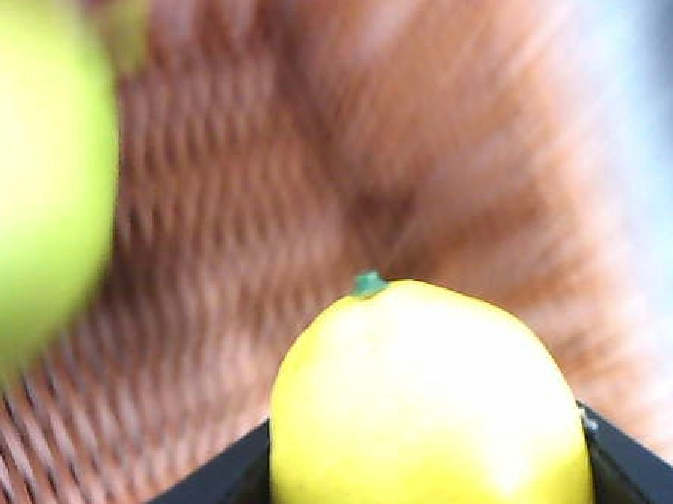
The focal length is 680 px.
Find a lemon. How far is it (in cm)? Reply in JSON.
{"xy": [433, 492], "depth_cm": 9.2}
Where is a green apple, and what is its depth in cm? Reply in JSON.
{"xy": [27, 121], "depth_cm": 12.3}
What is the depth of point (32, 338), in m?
0.134
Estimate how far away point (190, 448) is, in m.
0.188
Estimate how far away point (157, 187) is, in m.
0.184
